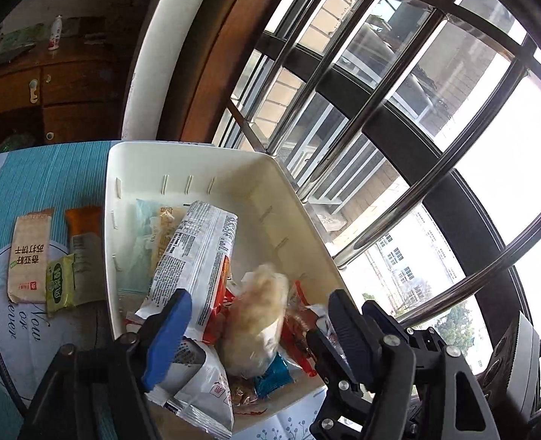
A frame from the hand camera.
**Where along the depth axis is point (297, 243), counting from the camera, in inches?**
12.7

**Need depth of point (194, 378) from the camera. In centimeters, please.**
11.3

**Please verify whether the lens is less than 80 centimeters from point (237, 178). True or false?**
true

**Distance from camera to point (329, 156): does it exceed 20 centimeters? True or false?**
true

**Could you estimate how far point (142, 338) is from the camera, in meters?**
0.071

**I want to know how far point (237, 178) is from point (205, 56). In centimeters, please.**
33.3

